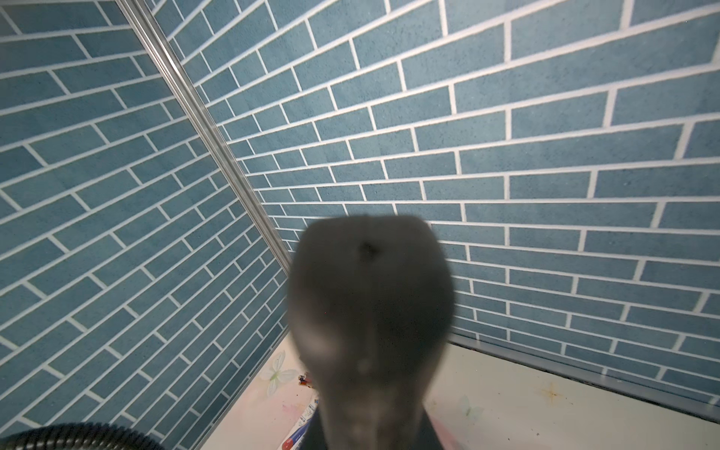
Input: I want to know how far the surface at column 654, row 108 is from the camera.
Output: approx. 25.0 centimetres
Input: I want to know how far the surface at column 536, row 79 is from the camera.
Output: approx. 28.1 centimetres
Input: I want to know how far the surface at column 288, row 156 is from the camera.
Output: approx. 55.8 centimetres
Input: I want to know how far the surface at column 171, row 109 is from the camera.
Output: approx. 57.3 centimetres
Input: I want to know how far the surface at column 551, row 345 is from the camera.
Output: approx. 49.4 centimetres
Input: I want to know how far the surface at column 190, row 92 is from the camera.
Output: approx. 57.9 centimetres
